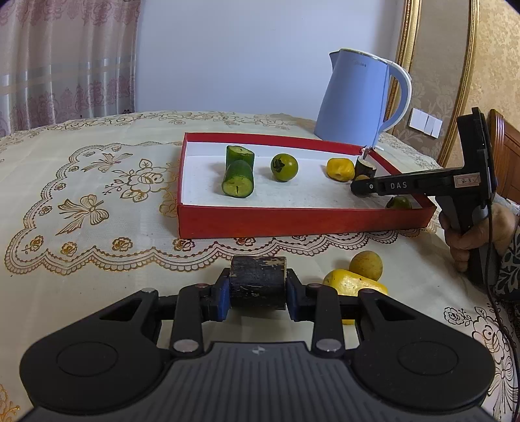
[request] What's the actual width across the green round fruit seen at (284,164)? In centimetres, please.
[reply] 3.4
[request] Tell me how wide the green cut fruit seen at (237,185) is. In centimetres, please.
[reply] 3.0
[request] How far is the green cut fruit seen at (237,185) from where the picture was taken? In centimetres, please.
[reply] 24.5
